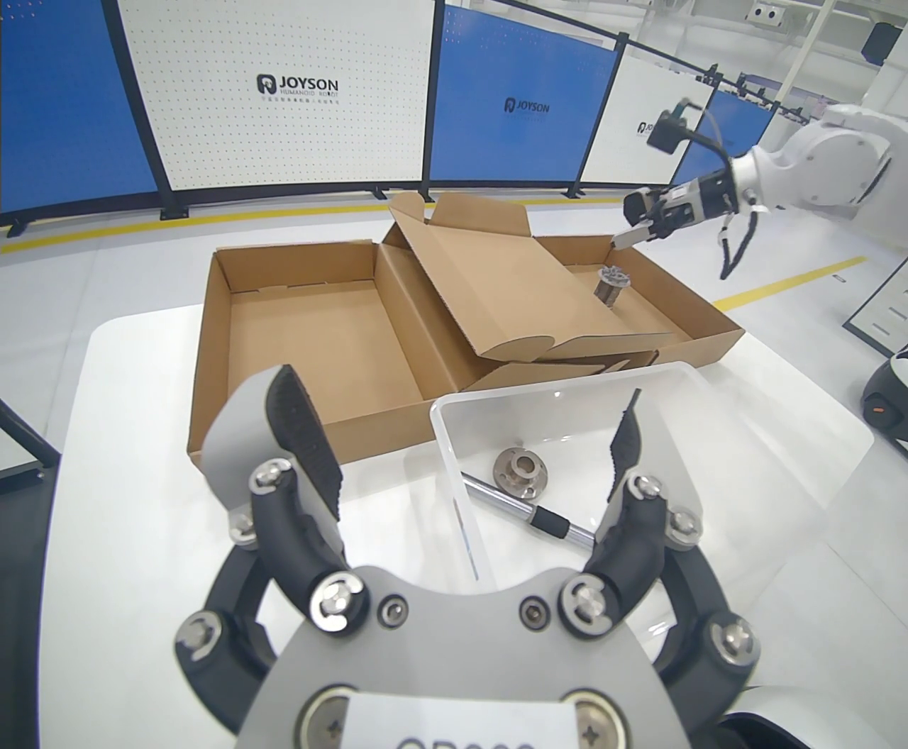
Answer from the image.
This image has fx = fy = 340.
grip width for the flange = 57 millimetres.
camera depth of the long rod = 324 millimetres.
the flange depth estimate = 347 millimetres.
